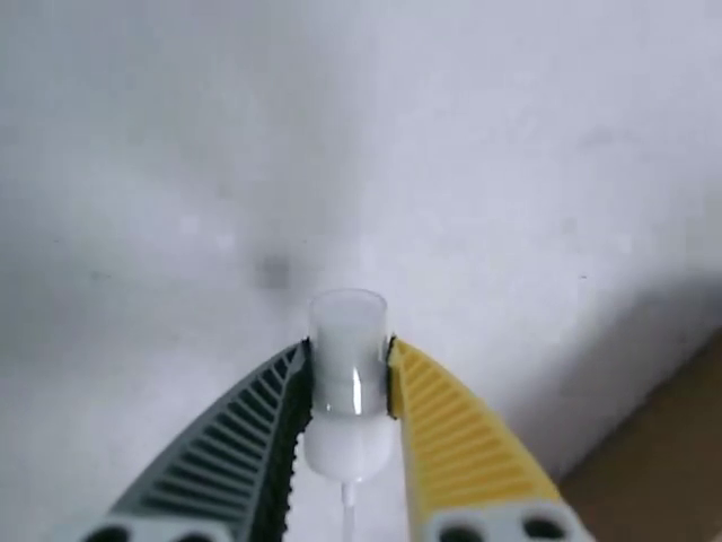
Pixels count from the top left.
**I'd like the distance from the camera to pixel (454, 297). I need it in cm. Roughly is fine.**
~16 cm

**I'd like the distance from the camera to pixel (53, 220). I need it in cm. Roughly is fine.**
~14 cm

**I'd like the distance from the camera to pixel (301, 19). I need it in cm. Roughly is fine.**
~12 cm

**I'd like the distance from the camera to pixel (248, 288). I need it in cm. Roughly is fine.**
~16 cm

